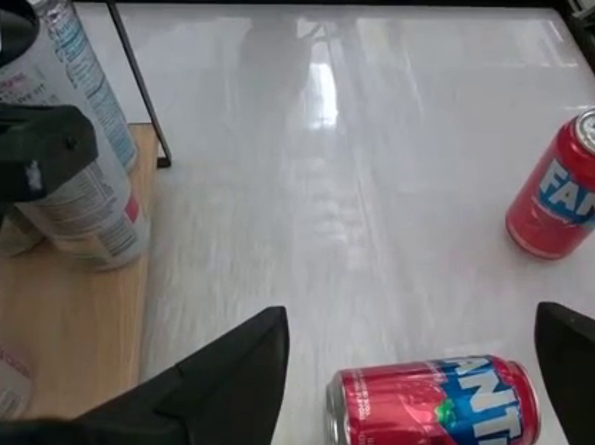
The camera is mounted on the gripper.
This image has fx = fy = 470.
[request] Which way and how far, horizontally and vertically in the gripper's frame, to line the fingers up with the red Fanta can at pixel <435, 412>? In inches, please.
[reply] Right: 1.1 inches, down: 4.7 inches
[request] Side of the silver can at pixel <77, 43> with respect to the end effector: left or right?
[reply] Left
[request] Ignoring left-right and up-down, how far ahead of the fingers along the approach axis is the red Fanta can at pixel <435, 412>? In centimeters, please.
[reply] 11.8 centimeters
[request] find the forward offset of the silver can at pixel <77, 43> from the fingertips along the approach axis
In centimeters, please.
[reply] 13.3 centimeters
